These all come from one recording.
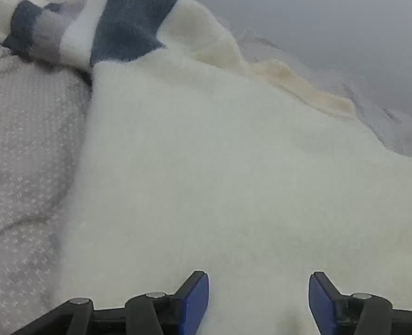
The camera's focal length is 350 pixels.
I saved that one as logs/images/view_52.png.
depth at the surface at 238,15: 133.8 cm.
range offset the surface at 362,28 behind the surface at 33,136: 86.7 cm.
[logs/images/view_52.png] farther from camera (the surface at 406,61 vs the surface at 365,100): The surface at 406,61.
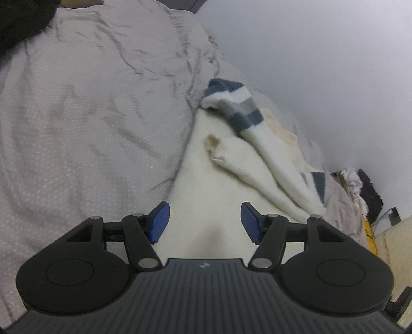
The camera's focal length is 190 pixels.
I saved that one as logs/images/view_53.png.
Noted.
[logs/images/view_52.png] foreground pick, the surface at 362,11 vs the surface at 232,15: The surface at 362,11.
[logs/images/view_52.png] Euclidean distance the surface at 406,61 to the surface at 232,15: 72.2 cm.
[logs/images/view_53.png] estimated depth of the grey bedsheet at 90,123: 23.1 cm.
